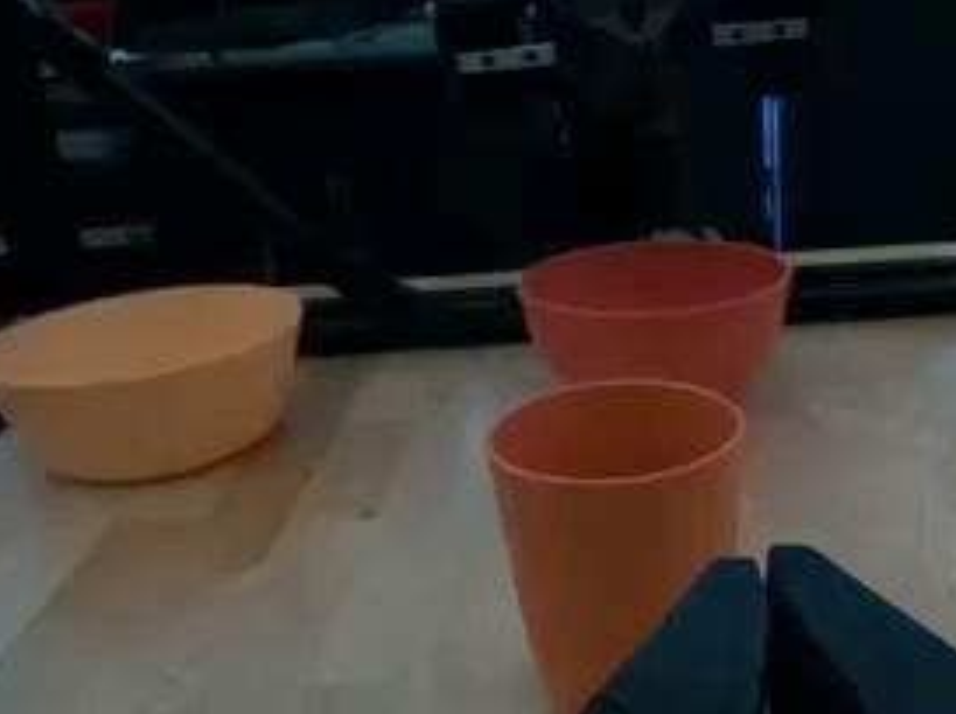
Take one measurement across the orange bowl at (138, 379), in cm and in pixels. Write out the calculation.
Actual size ≈ 13.8 cm
Edges: (2, 412), (291, 360)
Size in pixels = √((291 − 2)² + (412 − 360)²) = 294 px
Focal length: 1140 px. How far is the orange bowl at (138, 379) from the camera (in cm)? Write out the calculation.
Distance from the camera = focal length × actual size / size in pixels = 1140 × 13.8 / 294 = 53.5 cm
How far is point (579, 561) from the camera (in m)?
0.33
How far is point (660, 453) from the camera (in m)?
0.38
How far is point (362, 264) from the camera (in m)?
0.74
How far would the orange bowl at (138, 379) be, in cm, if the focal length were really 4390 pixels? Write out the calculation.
Distance from the camera = focal length × actual size / size in pixels = 4390 × 13.8 / 294 = 206.1 cm
